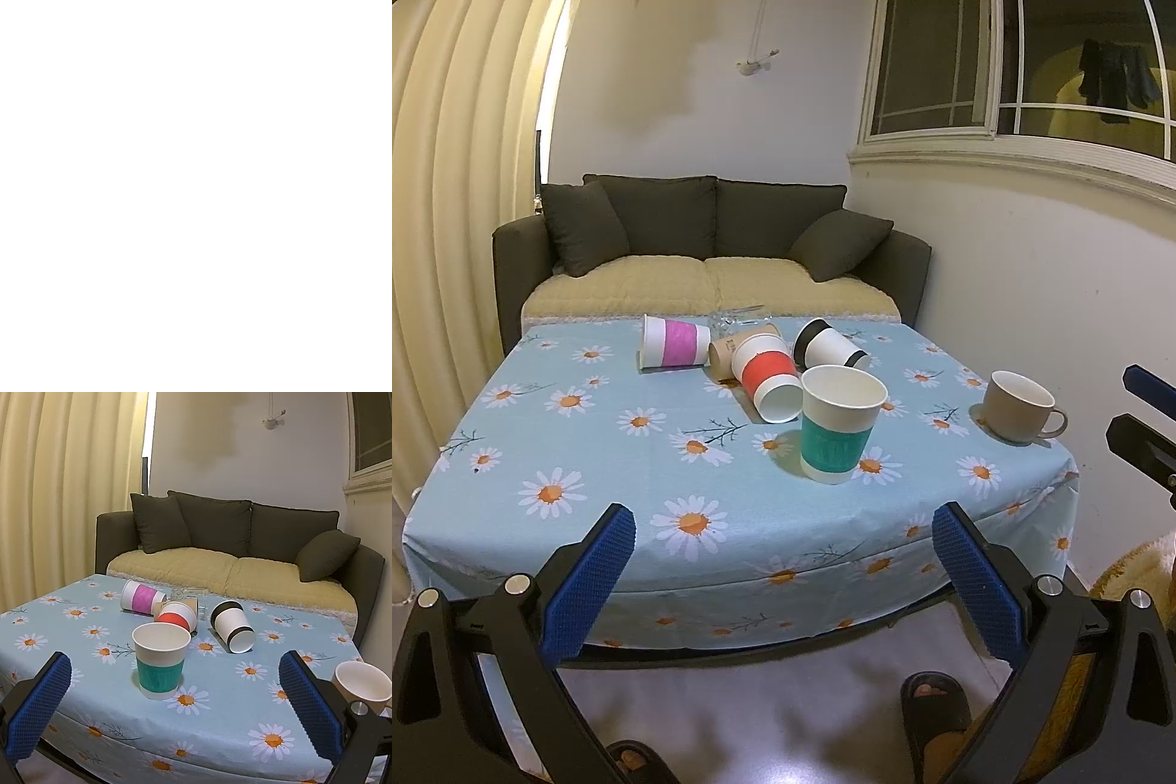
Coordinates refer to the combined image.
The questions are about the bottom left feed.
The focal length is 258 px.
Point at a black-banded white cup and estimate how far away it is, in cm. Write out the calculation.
Pixel: (233, 627)
Edges: (217, 635), (247, 620)
Size in the image = sqrt((247 - 217)^2 + (635 - 620)^2) = 34 px
True size ≈ 6.4 cm
Distance from the camera = focal length * true size / size in the image = 258 * 6.4 / 34 = 48.6 cm
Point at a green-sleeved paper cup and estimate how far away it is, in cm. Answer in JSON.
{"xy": [161, 660], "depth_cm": 29.9}
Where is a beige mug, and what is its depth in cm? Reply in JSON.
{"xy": [363, 687], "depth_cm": 26.1}
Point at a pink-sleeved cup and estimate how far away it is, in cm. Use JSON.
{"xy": [142, 598], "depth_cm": 56.9}
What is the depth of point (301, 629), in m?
0.564
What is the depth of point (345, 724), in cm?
6.1
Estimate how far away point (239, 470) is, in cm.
153.7
